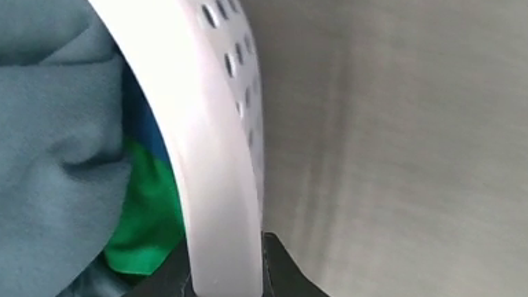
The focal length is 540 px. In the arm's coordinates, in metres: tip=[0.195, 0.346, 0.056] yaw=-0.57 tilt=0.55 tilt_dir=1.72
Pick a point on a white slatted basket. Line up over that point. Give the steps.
White slatted basket: pixel (200, 59)
Where the gripper would land: (277, 187)
Offset right in the picture ≈ 0.015 m, ignoring height (the point only appears left of the landing spot because of the viewpoint)
Offset up in the picture ≈ 0.064 m
Picture right, in the arm's axes = (cos(yaw), sin(yaw)) = (cos(-0.57), sin(-0.57)) = (0.842, -0.540)
Picture up, in the arm's axes = (-sin(yaw), cos(yaw)) = (0.540, 0.842)
Move = offset right * picture right + offset up * picture up = 0.015 * (0.842, -0.540) + 0.064 * (0.540, 0.842) = (0.047, 0.046) m
Goal = tip + move = (0.195, 0.346) + (0.047, 0.046) = (0.242, 0.392) m
Length of the move = sqrt(0.047^2 + 0.046^2) = 0.066 m
Lined up before the move (within 0.02 m)? 0.066 >= 0.02, so no
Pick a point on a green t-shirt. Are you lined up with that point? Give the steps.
Green t-shirt: pixel (145, 217)
Where the gripper would land: (277, 187)
Offset right in the picture ≈ -0.021 m
Offset up in the picture ≈ 0.009 m, ignoring height (the point only appears below the landing spot because of the viewpoint)
Picture right, in the arm's axes = (cos(yaw), sin(yaw)) = (cos(-0.57), sin(-0.57)) = (0.842, -0.540)
Picture up, in the arm's axes = (-sin(yaw), cos(yaw)) = (0.540, 0.842)
Move = offset right * picture right + offset up * picture up = -0.021 * (0.842, -0.540) + 0.009 * (0.540, 0.842) = (-0.013, 0.019) m
Goal = tip + move = (0.195, 0.346) + (-0.013, 0.019) = (0.182, 0.365) m
Length of the move = sqrt((-0.013)^2 + 0.019^2) = 0.023 m
Lined up (within 0.02 m)? 0.023 >= 0.02, so no
